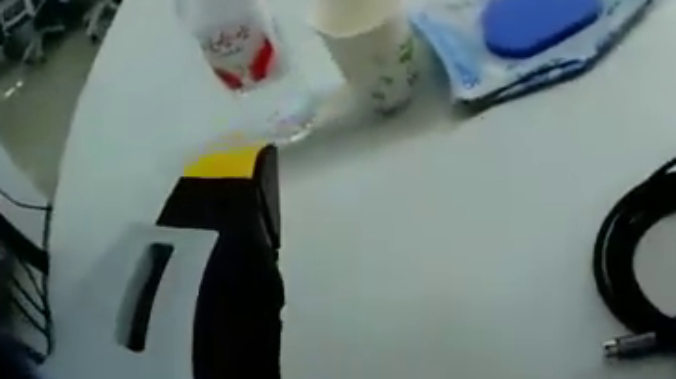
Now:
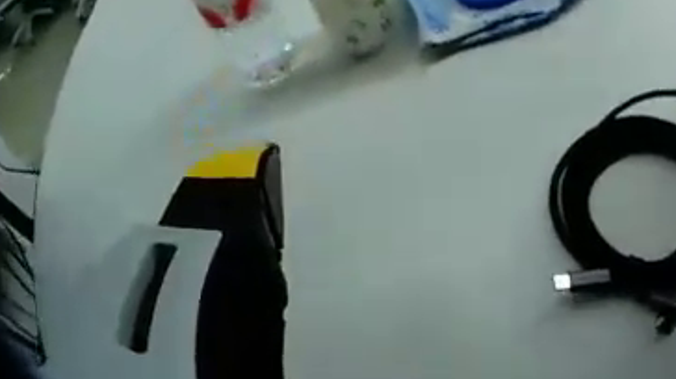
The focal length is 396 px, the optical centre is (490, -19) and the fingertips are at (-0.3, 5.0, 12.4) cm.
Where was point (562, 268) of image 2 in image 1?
[610, 334]
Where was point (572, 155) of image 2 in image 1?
[618, 213]
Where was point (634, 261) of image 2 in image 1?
out of view
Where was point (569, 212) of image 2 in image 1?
[613, 273]
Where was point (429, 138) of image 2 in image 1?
[466, 202]
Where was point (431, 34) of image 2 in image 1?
[463, 90]
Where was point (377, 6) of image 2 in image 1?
[404, 62]
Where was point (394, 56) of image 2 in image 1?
[423, 111]
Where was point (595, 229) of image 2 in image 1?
[639, 290]
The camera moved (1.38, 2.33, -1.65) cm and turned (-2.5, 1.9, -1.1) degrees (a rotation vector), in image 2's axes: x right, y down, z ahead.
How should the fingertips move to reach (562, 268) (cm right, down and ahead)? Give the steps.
Same point in image 1: (610, 334)
Lens distortion: too large to triangulate
Depth by eye ≈ 15.1 cm
Right of the camera ≈ 3.4 cm
Down from the camera ≈ 13.8 cm
From the fingertips = (right, down, depth) − fingertips = (3.4, 13.8, 15.1) − (-0.3, 5.0, 12.4) = (3.7, 8.8, 2.7) cm
Between the fingers? no
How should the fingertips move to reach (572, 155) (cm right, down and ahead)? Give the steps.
Same point in image 1: (618, 213)
Lens distortion: too large to triangulate
Depth by eye ≈ 19.8 cm
Right of the camera ≈ 4.5 cm
Down from the camera ≈ 9.5 cm
From the fingertips = (right, down, depth) − fingertips = (4.5, 9.5, 19.8) − (-0.3, 5.0, 12.4) = (4.8, 4.5, 7.4) cm
Between the fingers? no
